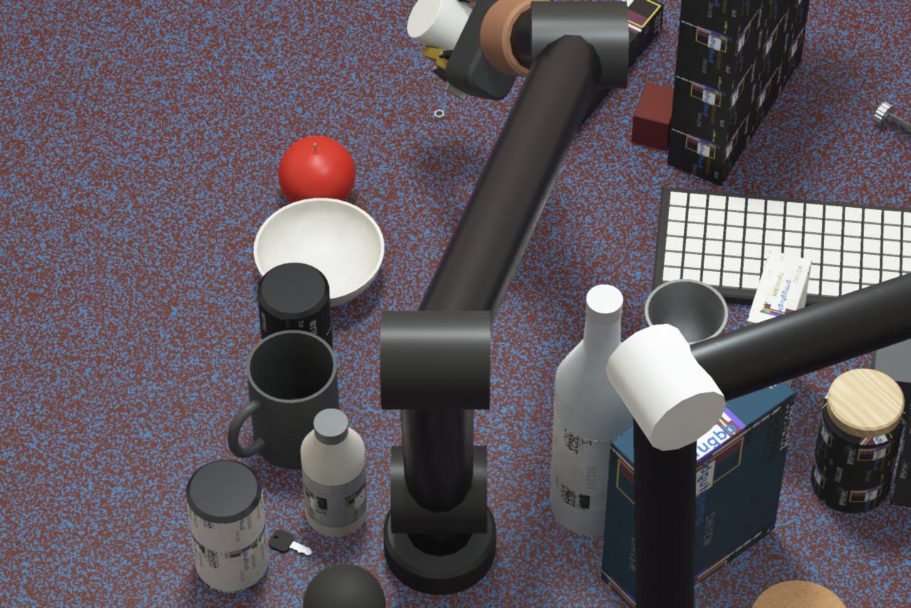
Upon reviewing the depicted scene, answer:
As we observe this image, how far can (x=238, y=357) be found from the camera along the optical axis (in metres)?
2.688

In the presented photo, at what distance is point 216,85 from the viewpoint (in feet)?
9.511

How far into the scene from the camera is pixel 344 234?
9.053ft

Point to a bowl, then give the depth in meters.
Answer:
(324, 244), 2.763 meters

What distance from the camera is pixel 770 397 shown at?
7.855 feet

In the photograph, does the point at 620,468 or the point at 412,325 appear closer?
the point at 412,325

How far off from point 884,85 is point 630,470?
0.706m

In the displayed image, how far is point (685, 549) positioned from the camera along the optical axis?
197.5 centimetres

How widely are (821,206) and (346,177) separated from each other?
1.528 feet

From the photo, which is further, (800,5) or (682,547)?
(800,5)

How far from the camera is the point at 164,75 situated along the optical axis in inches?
114.44

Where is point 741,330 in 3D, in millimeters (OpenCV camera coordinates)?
(187, 18, 1861)

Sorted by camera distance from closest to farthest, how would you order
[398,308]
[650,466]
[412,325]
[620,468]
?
[650,466], [412,325], [620,468], [398,308]

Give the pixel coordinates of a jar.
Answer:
(857, 441)

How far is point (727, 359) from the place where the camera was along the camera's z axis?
183.9cm

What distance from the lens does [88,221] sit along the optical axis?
2.789 m

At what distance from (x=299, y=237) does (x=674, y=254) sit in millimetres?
364

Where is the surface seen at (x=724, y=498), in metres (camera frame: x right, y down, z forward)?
(0.232, 0.168, 2.445)

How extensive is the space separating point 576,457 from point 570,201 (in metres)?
0.406
